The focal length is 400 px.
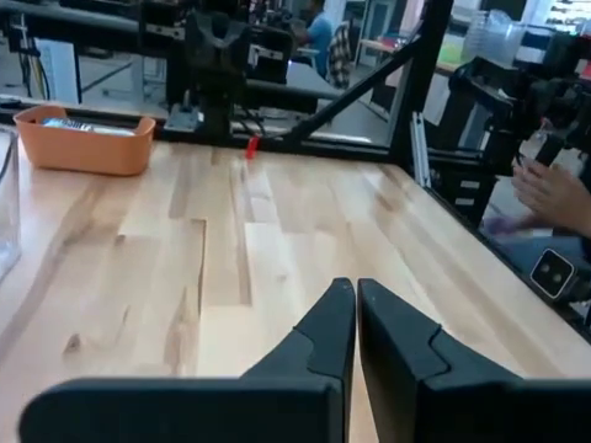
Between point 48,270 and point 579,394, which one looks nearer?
point 579,394

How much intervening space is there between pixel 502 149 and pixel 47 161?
32.07 inches

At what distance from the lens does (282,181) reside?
619mm

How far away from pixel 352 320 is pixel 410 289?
0.348 metres

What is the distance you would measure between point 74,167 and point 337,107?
434 mm

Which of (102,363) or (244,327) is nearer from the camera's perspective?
(102,363)

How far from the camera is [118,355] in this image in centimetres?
28.5

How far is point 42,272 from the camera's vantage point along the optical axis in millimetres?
350

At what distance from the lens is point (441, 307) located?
0.386 metres

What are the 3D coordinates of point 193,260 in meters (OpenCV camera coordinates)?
(-0.099, 0.038, 0.399)

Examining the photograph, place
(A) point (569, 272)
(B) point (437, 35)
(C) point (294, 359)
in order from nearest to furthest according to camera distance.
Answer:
(C) point (294, 359) < (A) point (569, 272) < (B) point (437, 35)

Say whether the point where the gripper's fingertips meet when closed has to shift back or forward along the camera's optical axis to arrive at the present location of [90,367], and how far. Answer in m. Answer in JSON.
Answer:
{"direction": "forward", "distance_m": 0.164}

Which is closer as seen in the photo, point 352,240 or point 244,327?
point 244,327

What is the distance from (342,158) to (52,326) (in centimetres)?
58.3

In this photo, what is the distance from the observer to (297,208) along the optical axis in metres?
0.540

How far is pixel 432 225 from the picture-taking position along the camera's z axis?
55.6 cm

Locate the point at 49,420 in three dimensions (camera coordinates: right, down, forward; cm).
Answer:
(-2.2, 1.8, 3.7)

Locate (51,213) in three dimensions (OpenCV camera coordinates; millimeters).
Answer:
(-258, -8, 437)

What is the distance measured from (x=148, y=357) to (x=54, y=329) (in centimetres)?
7.4

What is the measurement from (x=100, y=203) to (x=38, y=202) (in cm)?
6.1

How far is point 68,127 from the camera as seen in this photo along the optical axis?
50.6 cm

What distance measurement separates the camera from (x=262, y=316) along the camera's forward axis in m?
0.340

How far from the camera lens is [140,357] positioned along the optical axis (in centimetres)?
28.5

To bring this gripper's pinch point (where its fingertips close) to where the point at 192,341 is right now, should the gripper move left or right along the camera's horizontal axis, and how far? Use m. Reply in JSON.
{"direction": "left", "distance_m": 0.094}

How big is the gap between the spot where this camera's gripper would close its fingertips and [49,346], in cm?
26.4

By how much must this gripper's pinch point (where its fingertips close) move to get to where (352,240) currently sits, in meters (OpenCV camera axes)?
(0.054, 0.003, 0.375)

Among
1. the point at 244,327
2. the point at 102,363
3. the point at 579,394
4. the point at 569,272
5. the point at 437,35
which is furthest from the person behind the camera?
the point at 437,35
